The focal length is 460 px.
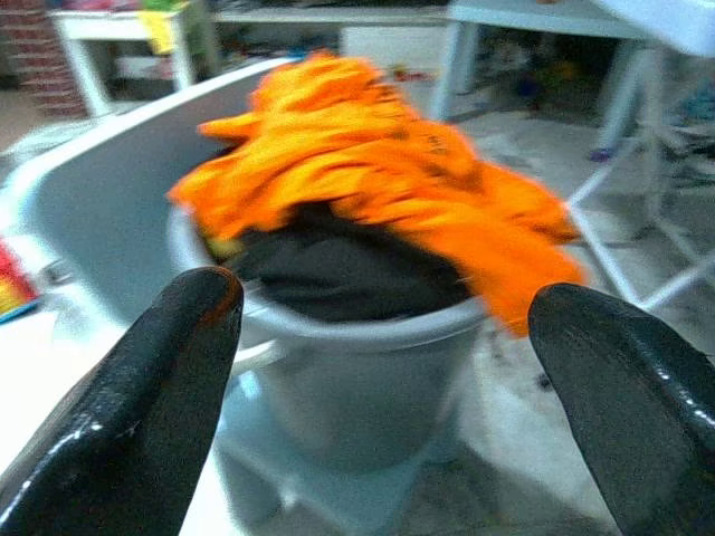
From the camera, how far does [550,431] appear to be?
0.86m

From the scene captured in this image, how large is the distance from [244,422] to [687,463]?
22.46 inches

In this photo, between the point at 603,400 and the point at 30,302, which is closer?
the point at 603,400

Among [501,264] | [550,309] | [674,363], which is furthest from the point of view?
[501,264]

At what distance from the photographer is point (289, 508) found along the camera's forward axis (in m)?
0.76

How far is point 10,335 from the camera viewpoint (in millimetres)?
1001

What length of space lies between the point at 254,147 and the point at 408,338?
7.30 inches

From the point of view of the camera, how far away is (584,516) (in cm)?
76.6

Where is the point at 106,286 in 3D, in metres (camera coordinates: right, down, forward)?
(-0.227, 0.016, 0.398)

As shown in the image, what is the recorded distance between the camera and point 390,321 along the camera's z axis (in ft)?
0.95

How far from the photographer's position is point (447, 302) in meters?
0.30

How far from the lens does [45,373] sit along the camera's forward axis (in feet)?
3.05

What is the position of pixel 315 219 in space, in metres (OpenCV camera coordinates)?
(-0.032, -0.033, 0.307)

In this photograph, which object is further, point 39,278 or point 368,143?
point 39,278

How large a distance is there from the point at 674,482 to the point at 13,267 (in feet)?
4.15

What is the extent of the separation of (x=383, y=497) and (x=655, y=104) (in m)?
0.96

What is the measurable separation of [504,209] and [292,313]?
0.18m

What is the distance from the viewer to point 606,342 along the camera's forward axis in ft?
0.24

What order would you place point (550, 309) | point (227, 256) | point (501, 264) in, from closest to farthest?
point (550, 309), point (501, 264), point (227, 256)

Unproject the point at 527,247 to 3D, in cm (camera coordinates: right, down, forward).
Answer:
(10.6, -1.3, 29.0)

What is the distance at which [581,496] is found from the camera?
78.7 cm

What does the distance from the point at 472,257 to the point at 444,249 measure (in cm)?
1.8

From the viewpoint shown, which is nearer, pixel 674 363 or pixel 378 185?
pixel 674 363
